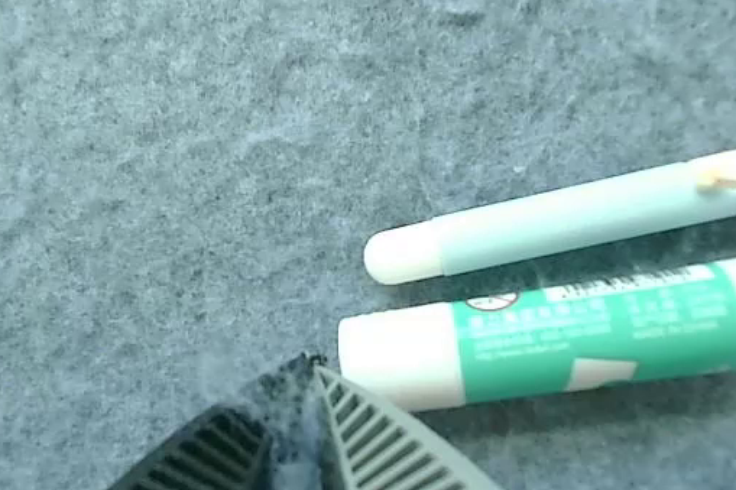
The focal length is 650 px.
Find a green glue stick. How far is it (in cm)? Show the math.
Pixel: (717, 317)
Opposite edges: (561, 286), (576, 390)
Apparent span = √((576 − 561)² + (390 − 286)²) = 105 px
True span ≈ 1.9 cm
Depth = focal length × true span / apparent span = 650 × 1.9 / 105 = 11.8 cm
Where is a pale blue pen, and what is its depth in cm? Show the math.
Pixel: (717, 187)
Opposite edges: (573, 186), (586, 246)
Apparent span = √((586 − 573)² + (246 − 186)²) = 61 px
True span ≈ 1.2 cm
Depth = focal length × true span / apparent span = 650 × 1.2 / 61 = 12.8 cm
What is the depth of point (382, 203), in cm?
14.0
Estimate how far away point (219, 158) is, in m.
0.149
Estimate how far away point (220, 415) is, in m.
0.116
